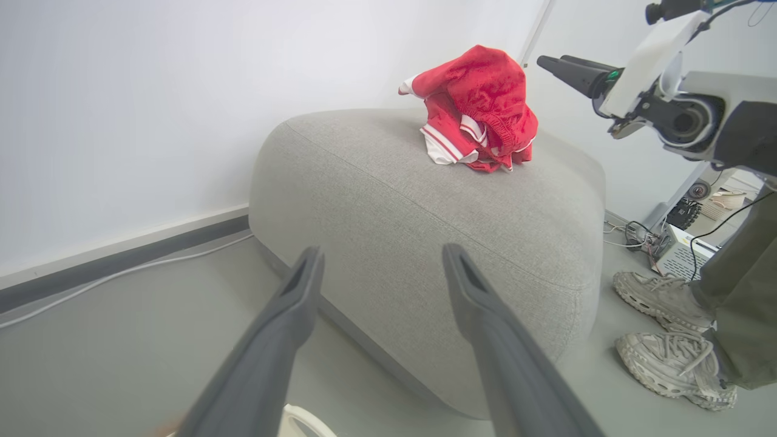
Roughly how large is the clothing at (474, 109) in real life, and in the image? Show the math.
Actual size ≈ 17.5 cm
Edges: (451, 60), (501, 167)
Apparent size = sqrt((501 - 451)^2 + (167 - 60)^2) = 118 px
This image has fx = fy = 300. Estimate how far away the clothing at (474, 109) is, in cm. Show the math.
Distance from the camera = focal length * actual size / apparent size = 300 * 17.5 / 118 = 44.5 cm
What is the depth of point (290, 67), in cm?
59.6
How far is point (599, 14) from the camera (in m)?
1.335
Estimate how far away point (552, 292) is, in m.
0.321
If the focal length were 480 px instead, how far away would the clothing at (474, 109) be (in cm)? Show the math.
Distance from the camera = focal length * actual size / apparent size = 480 * 17.5 / 118 = 71.2 cm
